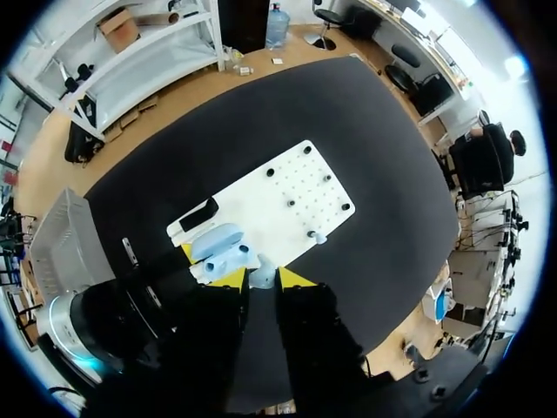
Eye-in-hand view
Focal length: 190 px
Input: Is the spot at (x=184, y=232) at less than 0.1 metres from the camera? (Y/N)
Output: N
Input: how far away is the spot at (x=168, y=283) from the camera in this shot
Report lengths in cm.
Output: Close to 26.3 centimetres.
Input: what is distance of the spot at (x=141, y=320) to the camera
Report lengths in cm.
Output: Somewhere near 11.9 centimetres.
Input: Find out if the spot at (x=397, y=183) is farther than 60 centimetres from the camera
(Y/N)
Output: N
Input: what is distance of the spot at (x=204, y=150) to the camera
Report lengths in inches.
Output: Roughly 12.0 inches.
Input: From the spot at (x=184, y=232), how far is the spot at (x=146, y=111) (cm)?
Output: 134.0 centimetres or so.
